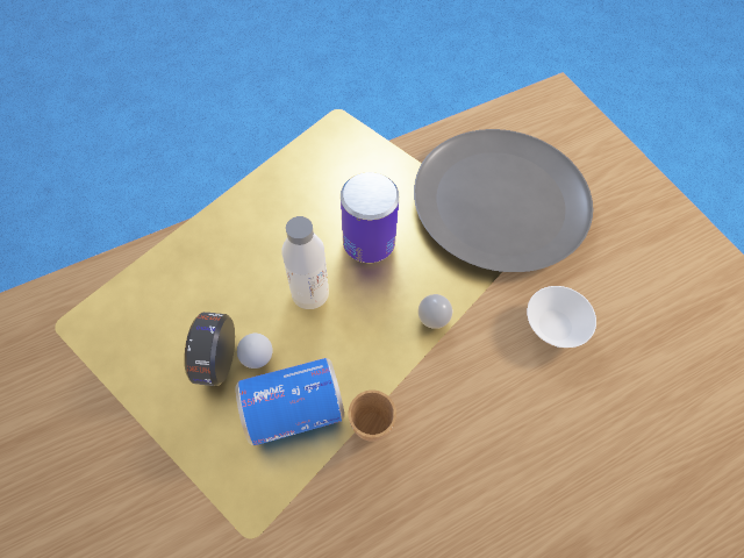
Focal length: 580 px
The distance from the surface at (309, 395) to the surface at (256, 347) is 0.103 metres.
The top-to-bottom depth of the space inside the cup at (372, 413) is 0.049 metres.
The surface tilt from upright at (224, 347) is 0°.
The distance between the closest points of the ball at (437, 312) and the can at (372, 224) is 0.087 metres.
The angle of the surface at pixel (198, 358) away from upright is 52°.
